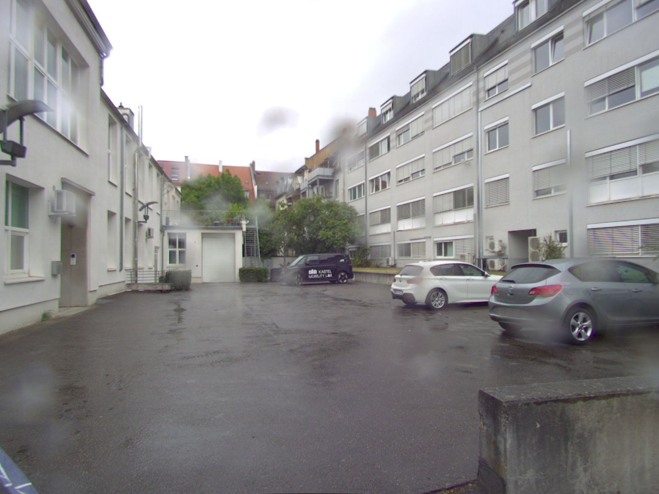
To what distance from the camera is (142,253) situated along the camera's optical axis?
75.9ft

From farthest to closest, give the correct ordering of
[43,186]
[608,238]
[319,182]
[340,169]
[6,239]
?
1. [319,182]
2. [340,169]
3. [608,238]
4. [43,186]
5. [6,239]

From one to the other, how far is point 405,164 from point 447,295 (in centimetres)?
2192

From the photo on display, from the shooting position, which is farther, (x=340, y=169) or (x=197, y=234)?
(x=340, y=169)

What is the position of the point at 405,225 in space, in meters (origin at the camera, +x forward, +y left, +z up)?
(32.99, -6.05, 1.68)

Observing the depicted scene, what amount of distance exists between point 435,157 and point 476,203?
5.56m

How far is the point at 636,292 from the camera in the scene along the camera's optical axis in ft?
24.7

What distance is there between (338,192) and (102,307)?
3497cm

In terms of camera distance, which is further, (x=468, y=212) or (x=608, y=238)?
(x=468, y=212)

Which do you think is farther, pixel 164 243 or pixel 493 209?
pixel 164 243

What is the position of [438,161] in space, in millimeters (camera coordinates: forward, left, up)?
(28582, -7520, 5715)

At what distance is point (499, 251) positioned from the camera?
74.7ft

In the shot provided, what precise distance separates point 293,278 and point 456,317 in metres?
14.0

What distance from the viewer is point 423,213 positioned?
99.8ft

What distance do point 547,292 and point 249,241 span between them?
3650 centimetres

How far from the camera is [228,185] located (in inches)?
2428

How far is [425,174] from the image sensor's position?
30013 millimetres

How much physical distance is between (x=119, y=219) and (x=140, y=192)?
5358 millimetres

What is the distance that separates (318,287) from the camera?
24.4 metres

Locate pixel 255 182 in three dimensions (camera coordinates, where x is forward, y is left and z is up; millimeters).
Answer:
(76291, 13785, 11672)

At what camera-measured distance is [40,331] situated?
321 inches

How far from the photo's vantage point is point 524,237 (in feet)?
75.3

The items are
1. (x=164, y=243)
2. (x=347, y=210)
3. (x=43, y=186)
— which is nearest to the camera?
(x=43, y=186)
